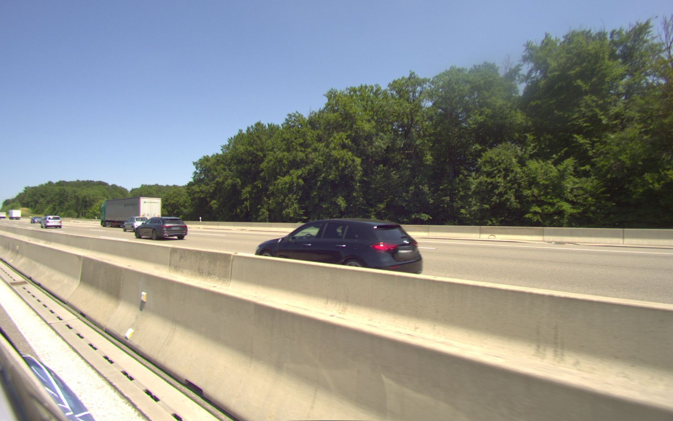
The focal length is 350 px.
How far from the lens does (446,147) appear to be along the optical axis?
51.7 m

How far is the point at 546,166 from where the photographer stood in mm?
36297

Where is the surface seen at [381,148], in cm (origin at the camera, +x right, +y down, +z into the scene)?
(719, -848, 4989)

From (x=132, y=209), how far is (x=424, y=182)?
131ft

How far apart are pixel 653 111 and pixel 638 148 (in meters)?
4.51

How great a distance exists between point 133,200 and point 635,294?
49.8 metres

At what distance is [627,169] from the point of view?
33197 millimetres

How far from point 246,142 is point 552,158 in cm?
5570

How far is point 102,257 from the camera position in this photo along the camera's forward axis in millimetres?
10649

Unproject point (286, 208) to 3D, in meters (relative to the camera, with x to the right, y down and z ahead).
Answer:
(-7.40, -0.07, 57.70)

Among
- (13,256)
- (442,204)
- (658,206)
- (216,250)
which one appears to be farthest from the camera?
(442,204)

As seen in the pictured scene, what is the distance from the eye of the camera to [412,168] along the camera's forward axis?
5430 cm

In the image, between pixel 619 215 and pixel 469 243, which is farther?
pixel 619 215

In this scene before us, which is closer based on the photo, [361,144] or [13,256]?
[13,256]

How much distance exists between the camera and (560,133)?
40.7m

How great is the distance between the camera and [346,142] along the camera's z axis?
51.8 m

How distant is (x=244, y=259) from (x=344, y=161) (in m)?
40.1

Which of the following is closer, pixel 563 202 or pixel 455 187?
pixel 563 202

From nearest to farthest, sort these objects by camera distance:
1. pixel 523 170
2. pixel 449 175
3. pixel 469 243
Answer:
pixel 469 243, pixel 523 170, pixel 449 175

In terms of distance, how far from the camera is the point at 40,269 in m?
8.16

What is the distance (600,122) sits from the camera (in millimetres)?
36637

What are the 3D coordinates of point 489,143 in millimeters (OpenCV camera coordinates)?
(27065, -10969, 59918)

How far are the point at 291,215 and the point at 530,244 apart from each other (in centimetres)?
4064
